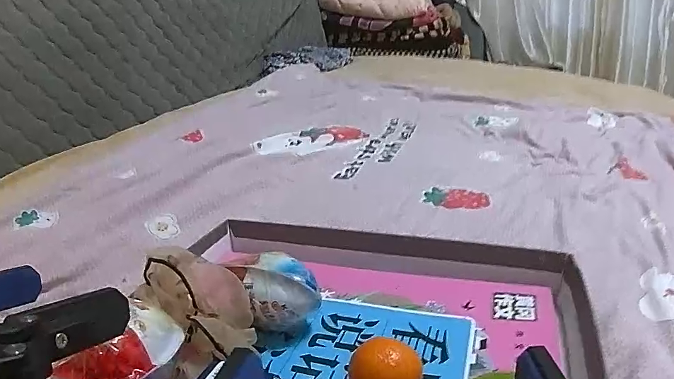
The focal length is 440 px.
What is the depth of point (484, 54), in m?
2.466
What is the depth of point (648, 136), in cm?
69.2
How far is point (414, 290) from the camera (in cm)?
33.2
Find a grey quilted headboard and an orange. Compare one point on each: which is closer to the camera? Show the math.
Grey quilted headboard: at (61, 39), depth ≈ 61.1 cm
Orange: at (387, 371), depth ≈ 21.3 cm
Depths: 21.3 < 61.1
Answer: orange
